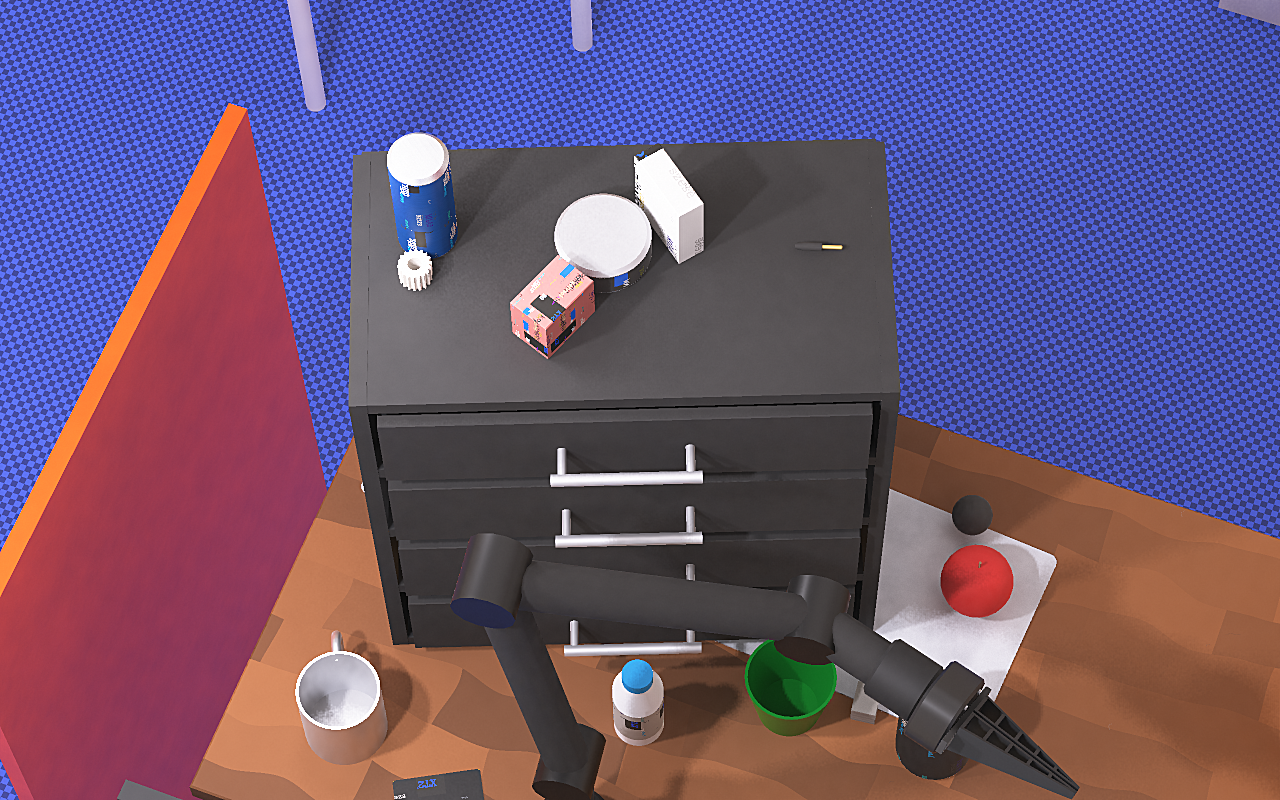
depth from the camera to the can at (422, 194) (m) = 3.0
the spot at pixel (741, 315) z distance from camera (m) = 3.1
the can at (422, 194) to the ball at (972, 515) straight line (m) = 0.8
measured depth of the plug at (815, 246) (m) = 3.1
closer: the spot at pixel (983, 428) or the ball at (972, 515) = ball at (972, 515)
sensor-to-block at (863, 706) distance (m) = 3.4
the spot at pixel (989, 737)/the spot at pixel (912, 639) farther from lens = spot at pixel (912, 639)
